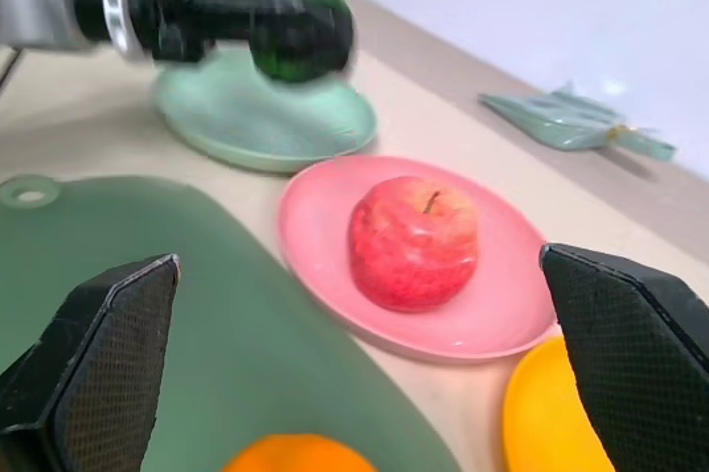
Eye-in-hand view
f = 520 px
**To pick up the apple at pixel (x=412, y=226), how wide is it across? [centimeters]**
Just about 7.6 cm.

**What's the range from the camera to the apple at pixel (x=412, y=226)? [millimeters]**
282 mm or so.

